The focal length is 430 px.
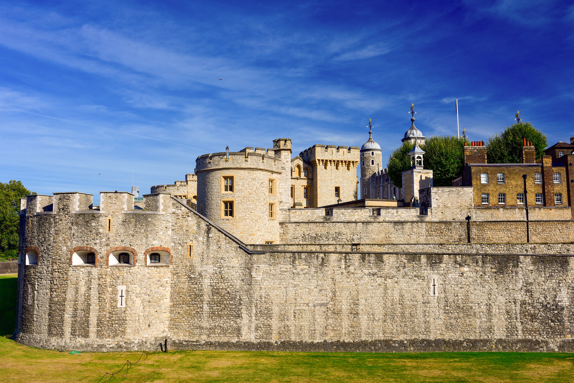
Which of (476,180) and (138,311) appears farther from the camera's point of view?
(476,180)

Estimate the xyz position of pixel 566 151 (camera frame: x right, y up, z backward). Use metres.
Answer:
(32.21, 4.62, -49.62)

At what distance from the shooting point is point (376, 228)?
2925 centimetres

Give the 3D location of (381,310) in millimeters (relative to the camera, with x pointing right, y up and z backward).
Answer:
(5064, -6358, -22969)

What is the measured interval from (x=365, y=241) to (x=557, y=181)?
18.3 meters

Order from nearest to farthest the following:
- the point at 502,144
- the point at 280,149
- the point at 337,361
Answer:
the point at 337,361 → the point at 280,149 → the point at 502,144

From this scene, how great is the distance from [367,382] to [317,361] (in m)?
3.13

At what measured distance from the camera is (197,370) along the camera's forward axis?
20.0 meters

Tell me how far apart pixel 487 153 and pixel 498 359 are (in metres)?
31.9

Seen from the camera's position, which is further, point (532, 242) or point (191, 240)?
point (532, 242)

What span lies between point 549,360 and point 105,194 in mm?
24290

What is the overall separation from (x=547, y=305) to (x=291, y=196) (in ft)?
102

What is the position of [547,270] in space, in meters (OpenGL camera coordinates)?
(14.05, -4.28, -23.20)

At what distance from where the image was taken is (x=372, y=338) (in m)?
22.9

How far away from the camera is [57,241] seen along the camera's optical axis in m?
23.3

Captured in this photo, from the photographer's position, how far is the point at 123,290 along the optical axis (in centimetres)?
2269

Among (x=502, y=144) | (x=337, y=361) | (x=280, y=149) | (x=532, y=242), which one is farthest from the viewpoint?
(x=502, y=144)

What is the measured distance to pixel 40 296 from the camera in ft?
76.7

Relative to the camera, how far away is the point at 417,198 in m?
36.4

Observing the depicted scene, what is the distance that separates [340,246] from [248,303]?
26.9 ft

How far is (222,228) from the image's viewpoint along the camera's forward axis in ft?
85.0

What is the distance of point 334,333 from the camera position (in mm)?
22875

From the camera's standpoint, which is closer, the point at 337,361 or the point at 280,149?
the point at 337,361
